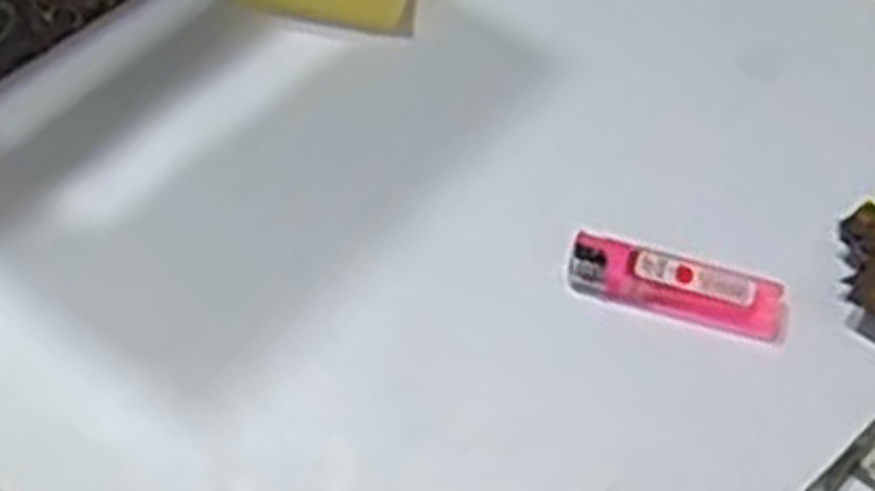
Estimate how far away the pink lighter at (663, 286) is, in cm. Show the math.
Edges: (568, 257), (786, 316)
Actual size ≈ 8.1 cm
Size in pixels = √((786 - 568)² + (316 - 257)²) = 226 px
Focal length ≈ 1470 px
Depth = focal length × actual size / size in pixels = 1470 × 8.1 / 226 = 52.7 cm
